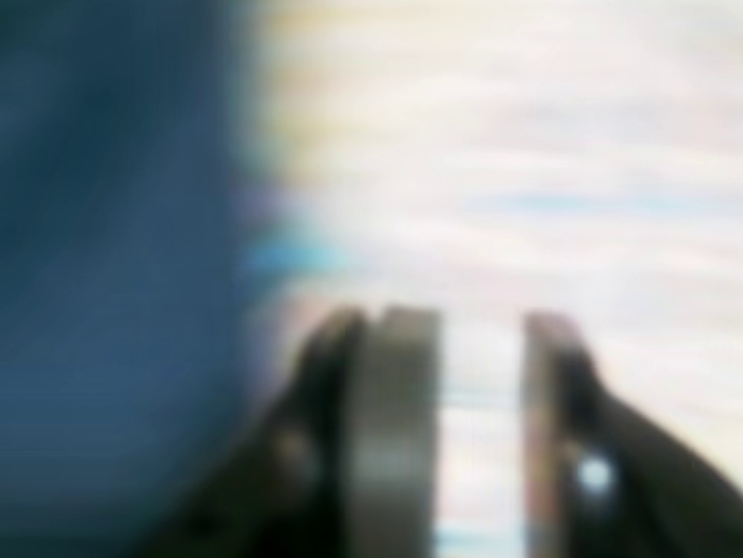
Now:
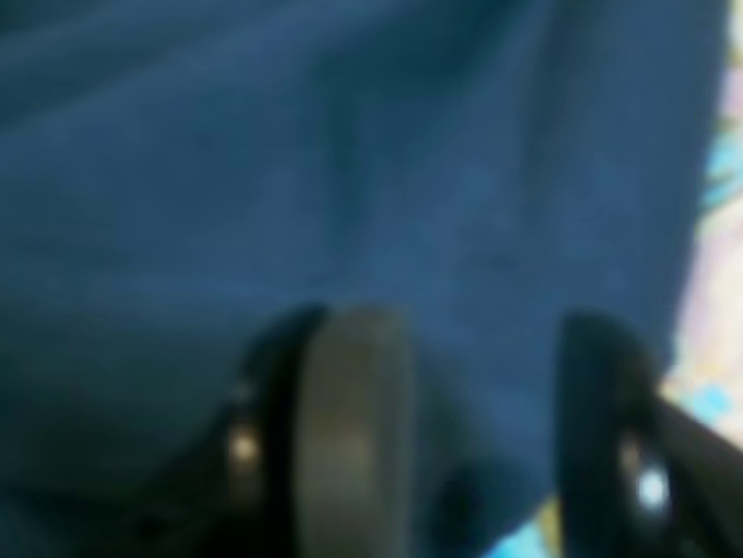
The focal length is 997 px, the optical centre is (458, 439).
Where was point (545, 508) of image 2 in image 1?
out of view
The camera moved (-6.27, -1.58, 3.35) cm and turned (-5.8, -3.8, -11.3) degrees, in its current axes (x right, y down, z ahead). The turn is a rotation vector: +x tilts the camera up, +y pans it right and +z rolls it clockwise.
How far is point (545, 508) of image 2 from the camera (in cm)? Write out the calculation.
Match in image 1: out of view, so can't triangulate
Depth ≈ 17.9 cm
